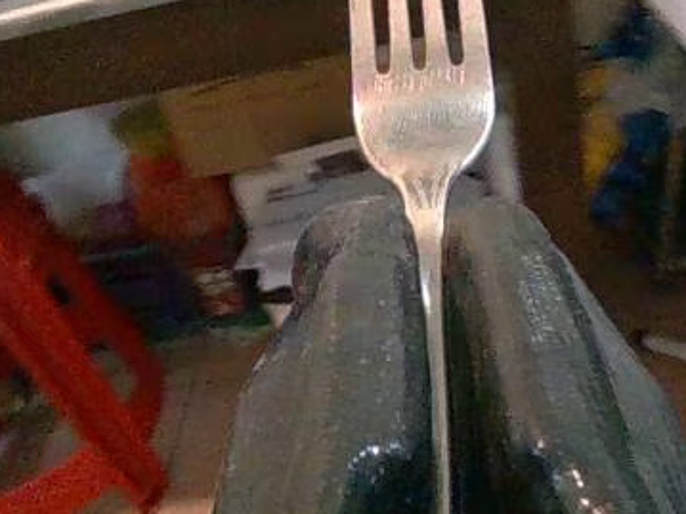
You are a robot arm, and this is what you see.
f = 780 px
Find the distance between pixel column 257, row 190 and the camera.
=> Maybe 1.199m.
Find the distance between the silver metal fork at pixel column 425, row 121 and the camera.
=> Maybe 0.112m.
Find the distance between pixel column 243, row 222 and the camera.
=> Maybe 1.304m.
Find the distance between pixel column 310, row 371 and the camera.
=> Maybe 0.065m.
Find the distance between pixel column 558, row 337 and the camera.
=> Maybe 0.065m.
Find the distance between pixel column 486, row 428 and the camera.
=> Maybe 0.063m.
